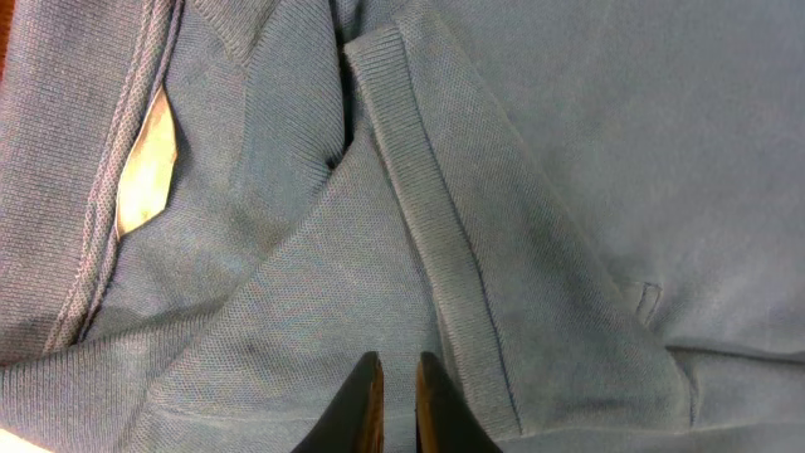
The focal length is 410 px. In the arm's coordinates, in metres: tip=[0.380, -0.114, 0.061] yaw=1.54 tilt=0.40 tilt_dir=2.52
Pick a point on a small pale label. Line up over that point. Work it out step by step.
Small pale label: pixel (144, 186)
Going straight down, the gripper lands at: (365, 299)
Offset right in the image ≈ -0.073 m
Offset up in the image ≈ 0.040 m
Image right, in the arm's axes = (cos(yaw), sin(yaw)) = (cos(1.54), sin(1.54)) = (0.031, 1.000)
Image up, in the arm's axes = (-sin(yaw), cos(yaw)) = (-1.000, 0.031)
Move = offset right × image right + offset up × image up = -0.073 × (0.031, 1.000) + 0.040 × (-1.000, 0.031) = (-0.042, -0.072) m
Goal = tip + move = (0.380, -0.114) + (-0.042, -0.072) = (0.338, -0.186) m
Length of the move = √((-0.042)² + (-0.072)²) = 0.083 m
Lined up to begin with (within 0.02 m)? 0.083 ≥ 0.02, so no
